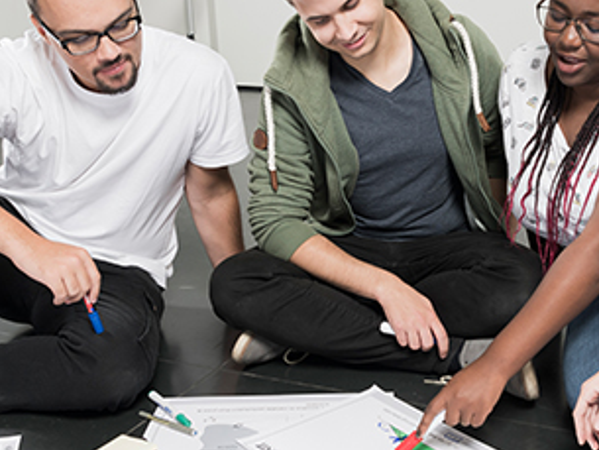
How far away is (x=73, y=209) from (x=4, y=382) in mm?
370

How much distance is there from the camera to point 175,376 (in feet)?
6.51

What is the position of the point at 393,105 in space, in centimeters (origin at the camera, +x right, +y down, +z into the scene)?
(19, -24, 193)

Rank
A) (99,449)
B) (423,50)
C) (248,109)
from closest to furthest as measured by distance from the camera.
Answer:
(99,449) → (423,50) → (248,109)

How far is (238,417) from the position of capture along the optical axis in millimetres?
1704

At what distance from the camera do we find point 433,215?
2.01 metres

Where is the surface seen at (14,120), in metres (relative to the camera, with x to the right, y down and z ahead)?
(-0.53, -0.19, 1.87)

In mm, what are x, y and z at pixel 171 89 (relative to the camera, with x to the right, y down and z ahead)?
(-249, -268, 1934)

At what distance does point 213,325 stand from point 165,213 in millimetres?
334

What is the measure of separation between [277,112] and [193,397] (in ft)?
1.94

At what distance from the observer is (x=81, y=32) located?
1.73 metres

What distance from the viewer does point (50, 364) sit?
177cm

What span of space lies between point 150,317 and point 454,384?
710 mm

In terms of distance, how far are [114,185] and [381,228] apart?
1.82ft

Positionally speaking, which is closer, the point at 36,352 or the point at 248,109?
the point at 36,352

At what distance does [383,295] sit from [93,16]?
0.72 m

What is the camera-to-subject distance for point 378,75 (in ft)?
6.37

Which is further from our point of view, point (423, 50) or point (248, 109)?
point (248, 109)

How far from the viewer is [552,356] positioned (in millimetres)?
1958

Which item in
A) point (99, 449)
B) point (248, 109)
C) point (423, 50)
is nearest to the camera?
point (99, 449)

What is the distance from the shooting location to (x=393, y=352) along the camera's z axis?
186cm

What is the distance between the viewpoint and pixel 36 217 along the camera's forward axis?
198 centimetres

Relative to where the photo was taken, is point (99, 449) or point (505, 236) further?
point (505, 236)
